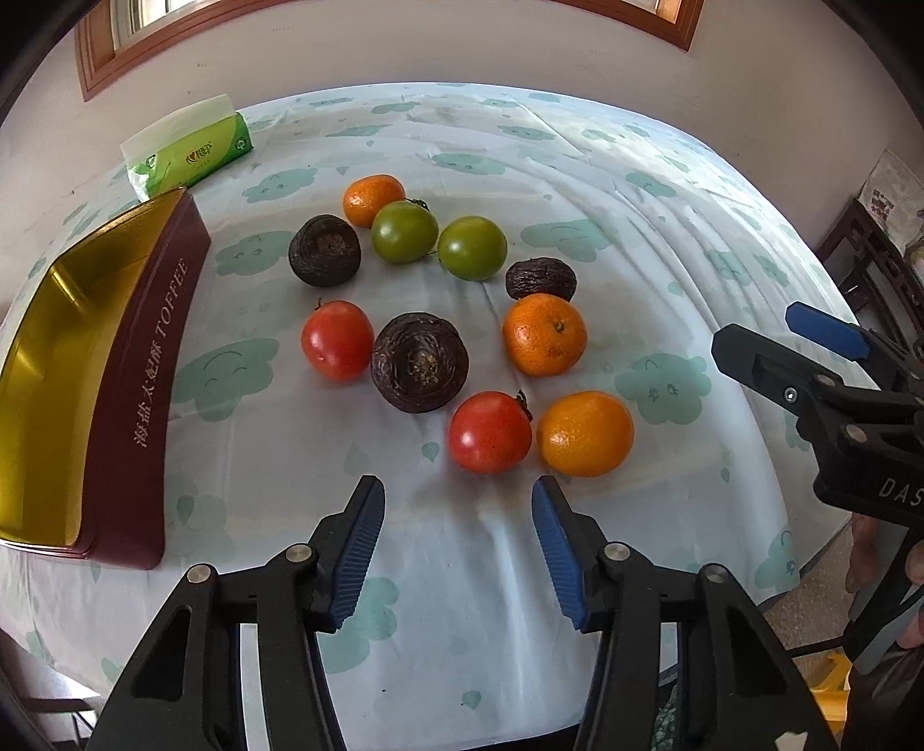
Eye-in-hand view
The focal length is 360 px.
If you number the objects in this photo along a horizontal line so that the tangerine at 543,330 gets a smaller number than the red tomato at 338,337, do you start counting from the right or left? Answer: right
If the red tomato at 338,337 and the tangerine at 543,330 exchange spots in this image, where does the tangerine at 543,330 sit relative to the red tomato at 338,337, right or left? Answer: left
